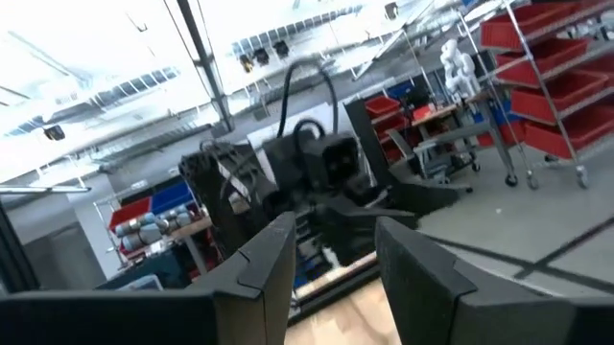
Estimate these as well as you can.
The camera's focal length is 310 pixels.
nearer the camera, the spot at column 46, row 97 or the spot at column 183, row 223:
spot at column 183, row 223
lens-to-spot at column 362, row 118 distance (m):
4.5
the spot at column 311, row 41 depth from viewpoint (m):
4.7
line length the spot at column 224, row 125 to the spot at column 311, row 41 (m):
1.9
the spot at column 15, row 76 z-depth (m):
3.3
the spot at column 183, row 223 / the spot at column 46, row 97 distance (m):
2.4
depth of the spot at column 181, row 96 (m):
4.5
